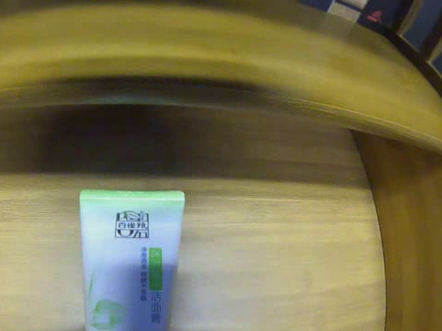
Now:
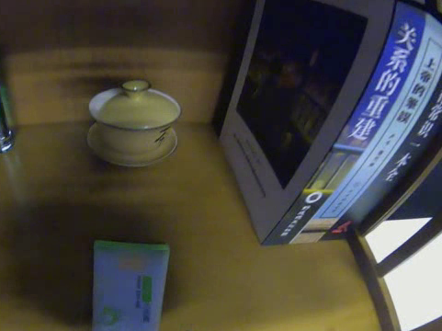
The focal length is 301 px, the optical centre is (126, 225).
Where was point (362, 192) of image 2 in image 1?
out of view
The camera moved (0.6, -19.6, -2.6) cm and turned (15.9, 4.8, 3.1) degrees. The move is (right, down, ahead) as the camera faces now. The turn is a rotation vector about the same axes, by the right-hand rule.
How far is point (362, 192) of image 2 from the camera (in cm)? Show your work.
In image 1: out of view, so can't triangulate
Estimated depth ≈ 18.3 cm
